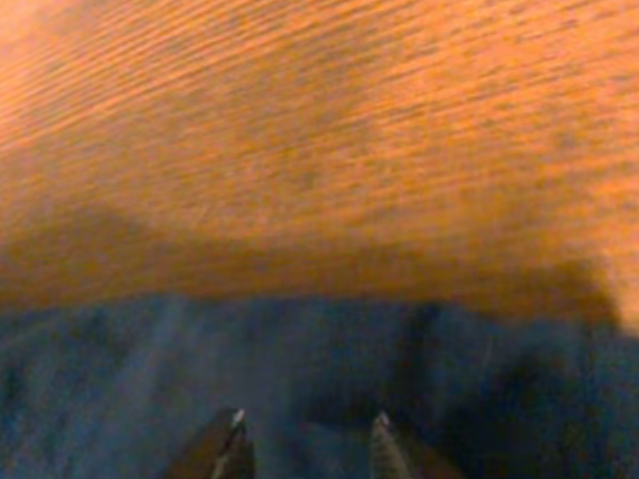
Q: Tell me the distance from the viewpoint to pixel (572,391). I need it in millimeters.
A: 100 mm
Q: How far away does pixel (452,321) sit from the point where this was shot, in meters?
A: 0.112 m
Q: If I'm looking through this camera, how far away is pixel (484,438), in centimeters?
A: 10.5 cm
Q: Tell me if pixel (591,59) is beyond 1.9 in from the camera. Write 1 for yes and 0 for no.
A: 1
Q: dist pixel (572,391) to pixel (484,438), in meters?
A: 0.018 m
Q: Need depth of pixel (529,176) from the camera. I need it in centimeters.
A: 10.9 cm
